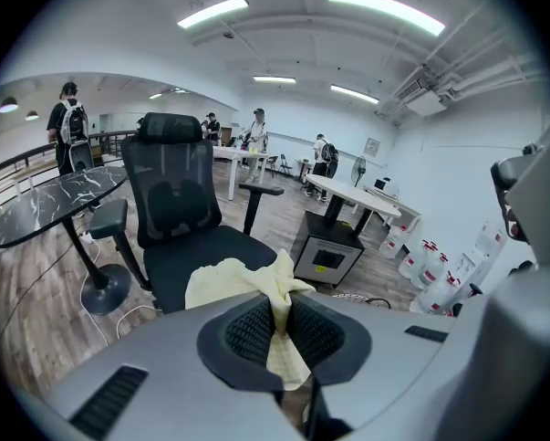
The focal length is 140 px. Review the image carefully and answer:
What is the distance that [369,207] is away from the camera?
86.8 cm

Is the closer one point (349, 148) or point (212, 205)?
point (212, 205)

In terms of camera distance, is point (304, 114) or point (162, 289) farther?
point (304, 114)

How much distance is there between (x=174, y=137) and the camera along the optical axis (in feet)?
2.036

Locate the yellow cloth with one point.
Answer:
(230, 283)

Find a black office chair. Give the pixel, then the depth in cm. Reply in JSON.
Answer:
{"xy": [172, 209], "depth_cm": 66.6}

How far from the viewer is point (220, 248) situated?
65.3 cm

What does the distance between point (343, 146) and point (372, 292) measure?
17.342 ft

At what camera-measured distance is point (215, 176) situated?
350.6 cm

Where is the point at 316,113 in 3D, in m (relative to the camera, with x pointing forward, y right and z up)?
(4.391, 1.580, 4.147)

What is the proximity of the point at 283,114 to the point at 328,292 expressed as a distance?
20.207ft

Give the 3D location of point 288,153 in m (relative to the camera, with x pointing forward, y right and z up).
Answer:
(5.443, 0.574, 2.826)

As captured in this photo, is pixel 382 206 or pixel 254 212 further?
pixel 382 206

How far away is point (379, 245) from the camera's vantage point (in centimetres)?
220.1

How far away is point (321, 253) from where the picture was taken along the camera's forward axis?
0.993m

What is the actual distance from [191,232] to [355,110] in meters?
6.349

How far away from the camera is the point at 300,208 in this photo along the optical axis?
2876 millimetres

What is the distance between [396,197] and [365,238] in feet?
4.141

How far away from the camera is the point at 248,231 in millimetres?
854
